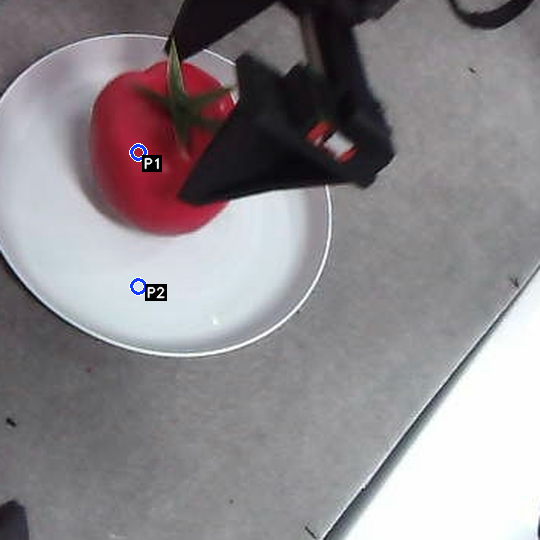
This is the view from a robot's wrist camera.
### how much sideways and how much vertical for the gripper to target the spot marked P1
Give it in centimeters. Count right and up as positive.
[-6.9, 4.3]

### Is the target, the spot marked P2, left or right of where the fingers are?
left

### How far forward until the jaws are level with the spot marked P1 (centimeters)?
22.7

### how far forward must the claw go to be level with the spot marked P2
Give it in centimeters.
24.8

